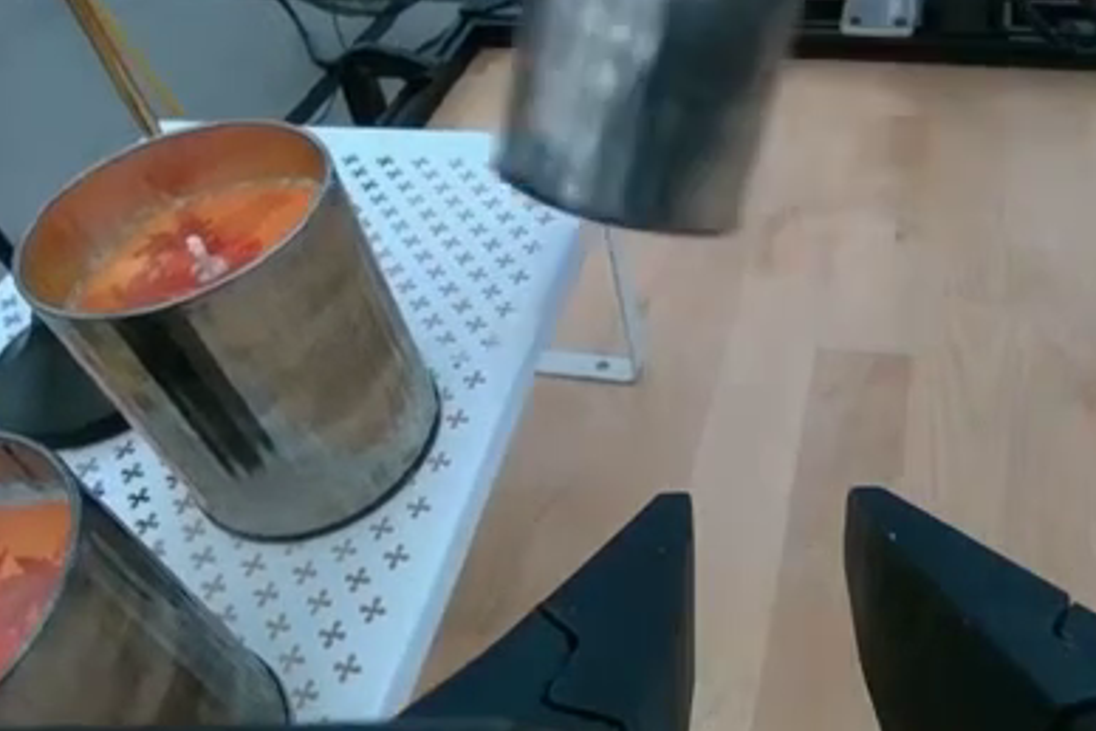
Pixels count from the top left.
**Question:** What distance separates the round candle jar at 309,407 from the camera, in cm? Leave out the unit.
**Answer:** 22.7

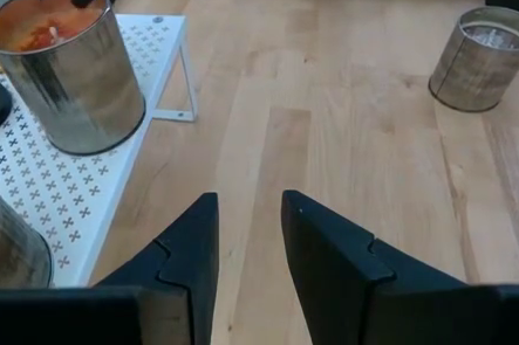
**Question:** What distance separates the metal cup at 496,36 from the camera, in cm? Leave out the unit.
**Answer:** 40.0

